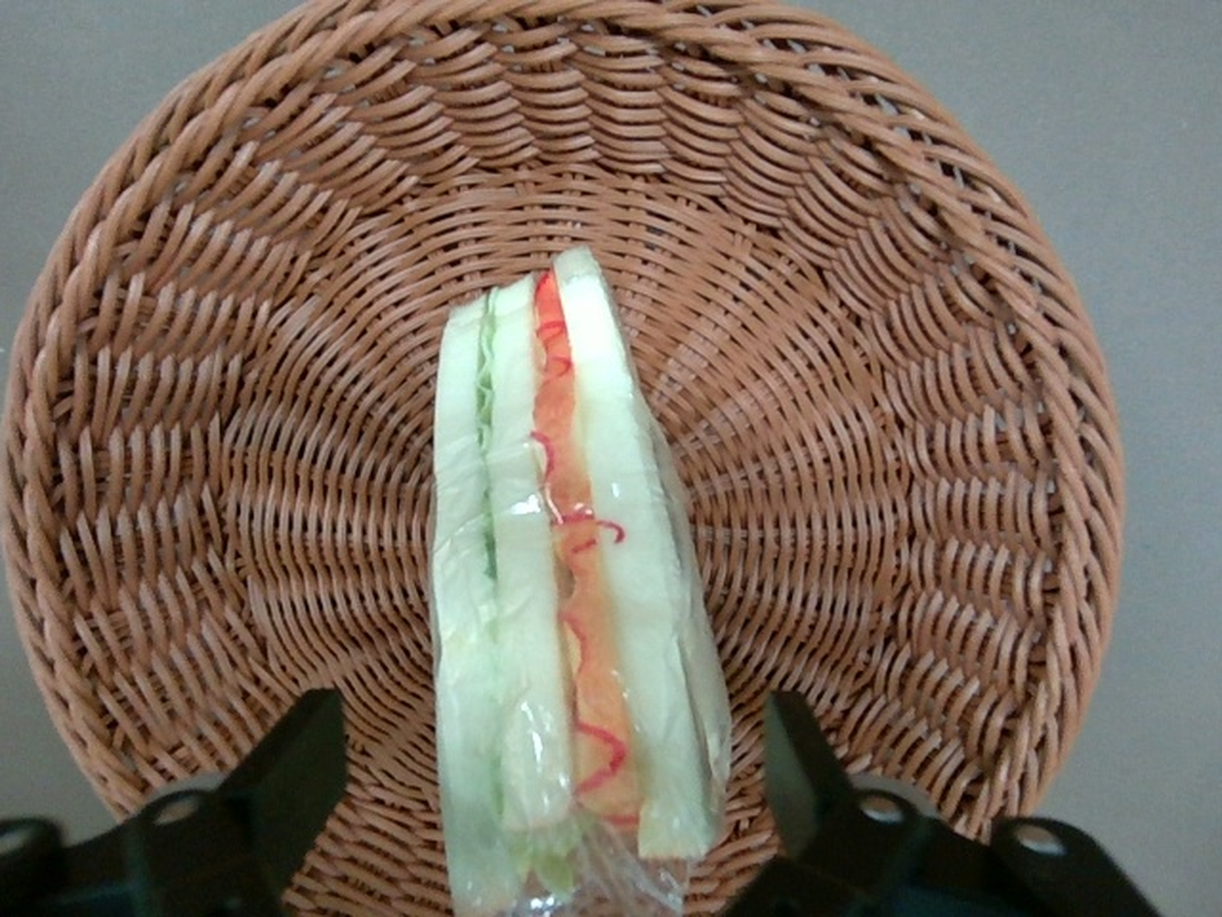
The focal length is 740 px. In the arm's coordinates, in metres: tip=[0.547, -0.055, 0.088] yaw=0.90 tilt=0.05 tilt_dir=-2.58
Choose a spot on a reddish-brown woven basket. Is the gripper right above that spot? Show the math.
Reddish-brown woven basket: pixel (919, 384)
Where the gripper would land: (561, 705)
Error right in the image ≈ 0.097 m
Error up in the image ≈ 0.068 m
Image right, in the arm's axes = (cos(yaw), sin(yaw)) = (cos(0.90), sin(0.90)) = (0.622, 0.783)
Image up, in the arm's axes = (-sin(yaw), cos(yaw)) = (-0.783, 0.622)
Move = error right * image right + error up * image up = 0.097 * (0.622, 0.783) + 0.068 * (-0.783, 0.622) = (0.007, 0.118) m
Goal = tip + move = (0.547, -0.055) + (0.007, 0.118) = (0.554, 0.063) m
Distance to move = sqrt(0.007^2 + 0.118^2) = 0.118 m
Lined up (within 0.02 m)? 0.118 >= 0.02, so no
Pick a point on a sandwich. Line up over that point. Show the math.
Sandwich: pixel (564, 614)
Where the gripper would land: (561, 705)
Error right in the image ≈ 0.003 m
Error up in the image ≈ 0.030 m
Image right, in the arm's axes = (cos(yaw), sin(yaw)) = (cos(0.90), sin(0.90)) = (0.622, 0.783)
Image up, in the arm's axes = (-sin(yaw), cos(yaw)) = (-0.783, 0.622)
Move = error right * image right + error up * image up = 0.003 * (0.622, 0.783) + 0.030 * (-0.783, 0.622) = (-0.022, 0.021) m
Goal = tip + move = (0.547, -0.055) + (-0.022, 0.021) = (0.525, -0.034) m
Distance to move = sqrt((-0.022)^2 + 0.021^2) = 0.030 m
Lined up before moving (within 0.02 m)? 0.030 >= 0.02, so no
